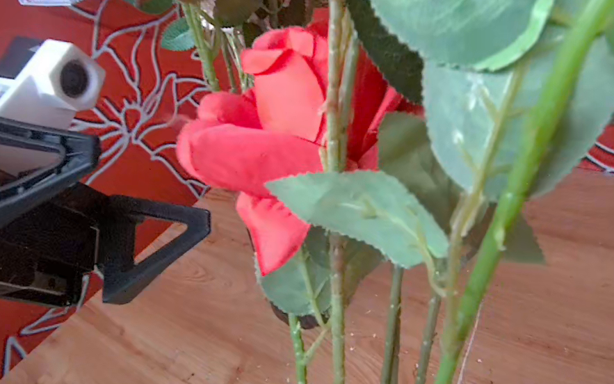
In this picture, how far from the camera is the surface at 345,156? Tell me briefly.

The distance between the lens and the surface at 345,156 is 15.3 centimeters.

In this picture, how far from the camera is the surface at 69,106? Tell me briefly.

The distance between the lens and the surface at 69,106 is 31.4 centimeters.

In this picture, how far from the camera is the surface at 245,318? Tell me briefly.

The distance between the lens and the surface at 245,318 is 61.2 centimeters.

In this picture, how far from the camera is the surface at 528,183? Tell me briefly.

The distance between the lens and the surface at 528,183 is 9.4 centimeters.

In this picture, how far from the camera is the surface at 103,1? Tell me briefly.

The distance between the lens and the surface at 103,1 is 76.8 centimeters.

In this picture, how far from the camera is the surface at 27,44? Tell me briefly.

The distance between the lens and the surface at 27,44 is 31.5 centimeters.

